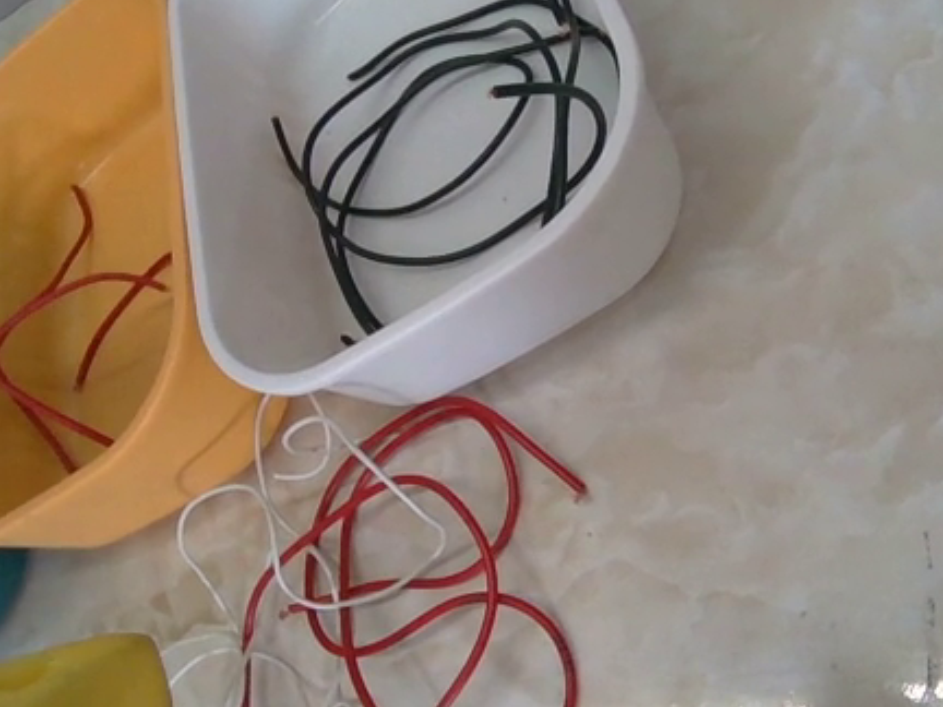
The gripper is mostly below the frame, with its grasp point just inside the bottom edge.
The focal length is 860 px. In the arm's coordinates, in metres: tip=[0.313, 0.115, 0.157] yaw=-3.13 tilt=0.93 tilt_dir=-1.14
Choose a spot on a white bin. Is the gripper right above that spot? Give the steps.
White bin: at (542, 291)
Going straight down, the gripper lands at: (869, 683)
Error right in the picture ~ -0.068 m
Error up in the picture ~ 0.104 m
Picture right, in the arm's axes = (cos(yaw), sin(yaw)) = (cos(-3.13), sin(-3.13)) = (-1.000, -0.012)
Picture up, in the arm's axes = (-sin(yaw), cos(yaw)) = (0.012, -1.000)
Move = error right * picture right + error up * picture up = -0.068 * (-1.000, -0.012) + 0.104 * (0.012, -1.000) = (0.069, -0.103) m
Goal = tip + move = (0.313, 0.115) + (0.069, -0.103) = (0.382, 0.012) m
Distance to move = sqrt(0.069**2 + (-0.103)**2) = 0.124 m
Lined up (within 0.02 m)? 0.124 >= 0.02, so no
